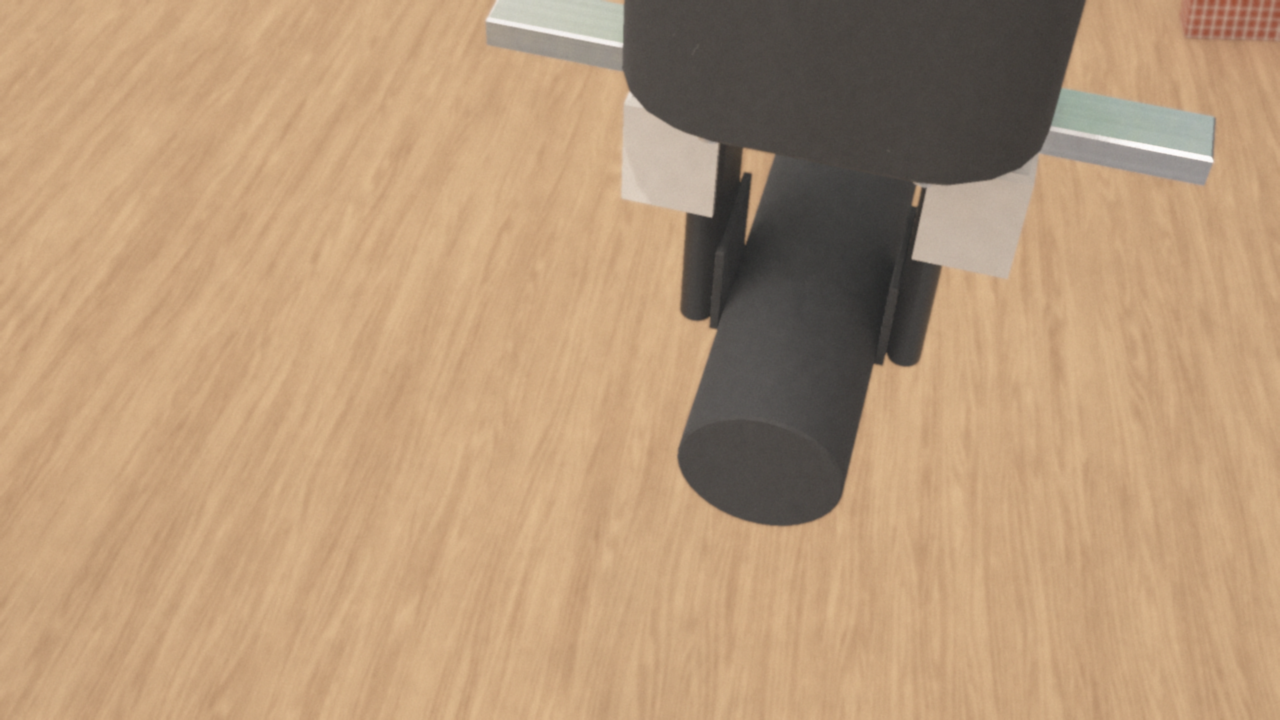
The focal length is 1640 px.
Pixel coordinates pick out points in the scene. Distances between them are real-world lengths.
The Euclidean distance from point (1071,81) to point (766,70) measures eight feet.
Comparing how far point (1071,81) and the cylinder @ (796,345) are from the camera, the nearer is the cylinder @ (796,345).
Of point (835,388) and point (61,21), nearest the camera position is point (835,388).
